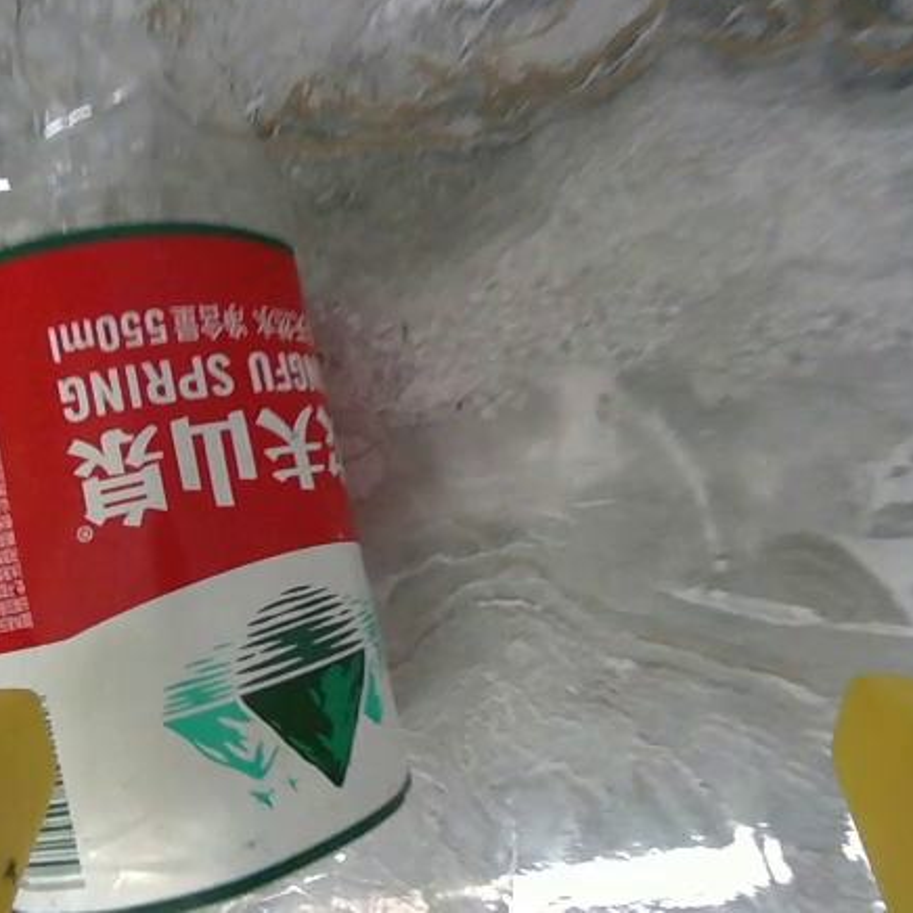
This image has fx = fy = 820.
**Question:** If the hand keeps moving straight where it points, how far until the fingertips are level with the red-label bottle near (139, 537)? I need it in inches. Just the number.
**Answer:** 1

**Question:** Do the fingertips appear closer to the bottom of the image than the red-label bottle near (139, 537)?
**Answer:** yes

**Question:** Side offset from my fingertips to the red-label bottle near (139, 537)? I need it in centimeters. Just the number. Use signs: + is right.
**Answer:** -4

